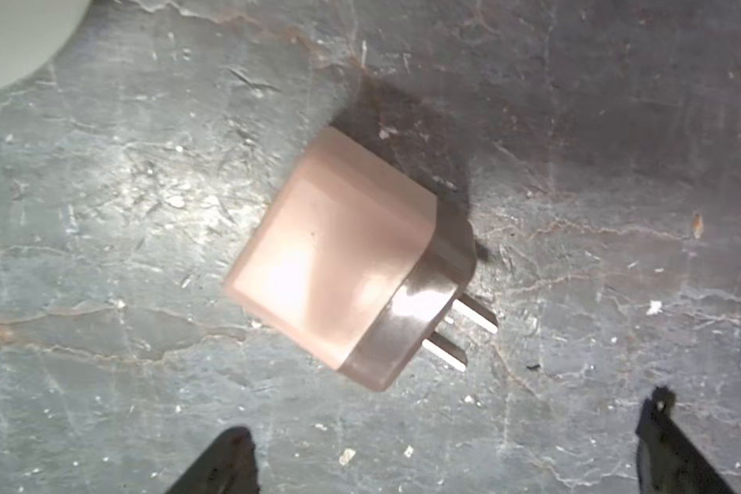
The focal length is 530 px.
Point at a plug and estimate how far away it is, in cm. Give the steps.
Pixel: (353, 268)
Edge pixels: (269, 207), (445, 320)
Apparent size = sqrt((445 - 269)^2 + (320 - 207)^2) = 209 px
Physical size ≈ 4.5 cm
Distance = focal length * physical size / apparent size = 530 * 4.5 / 209 = 11.4 cm
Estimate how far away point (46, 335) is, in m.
0.150
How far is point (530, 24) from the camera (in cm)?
12.7
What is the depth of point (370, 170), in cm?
12.3
